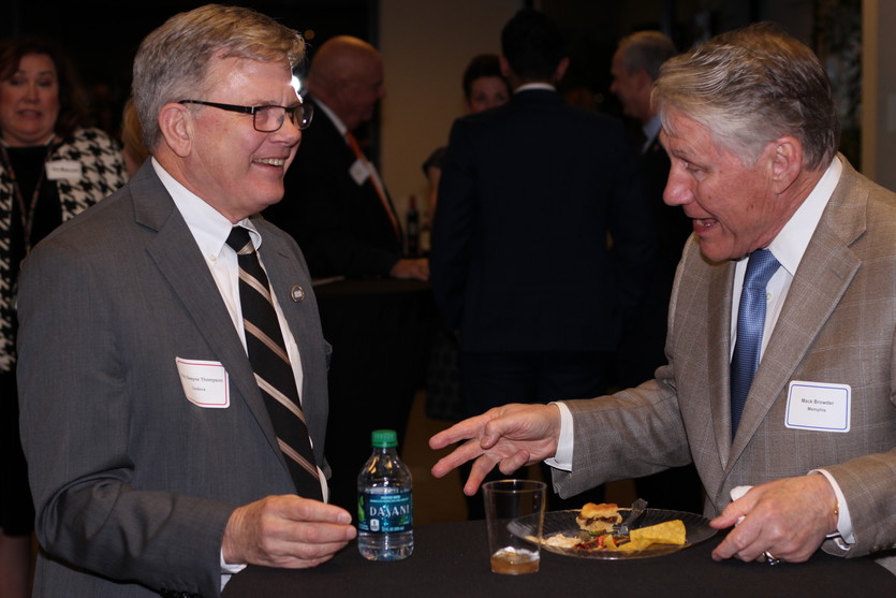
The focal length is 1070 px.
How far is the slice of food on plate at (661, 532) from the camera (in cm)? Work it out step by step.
Opposite edges: (629, 533), (686, 532)
Real span ≈ 9.6 cm
Span in the image = √((686 - 629)² + (533 - 532)²) = 57 px
Depth = focal length × real span / span in the image = 1070 × 9.6 / 57 = 180.2 cm
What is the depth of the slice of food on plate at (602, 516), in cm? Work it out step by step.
Opposite edges: (576, 518), (622, 519)
Real span ≈ 8.2 cm
Span in the image = √((622 - 576)² + (519 - 518)²) = 46 px
Depth = focal length × real span / span in the image = 1070 × 8.2 / 46 = 190.7 cm
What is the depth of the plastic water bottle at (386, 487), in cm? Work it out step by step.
Opposite edges: (382, 430), (386, 561)
Real span ≈ 21.4 cm
Span in the image = √((386 - 382)² + (561 - 430)²) = 131 px
Depth = focal length × real span / span in the image = 1070 × 21.4 / 131 = 174.8 cm
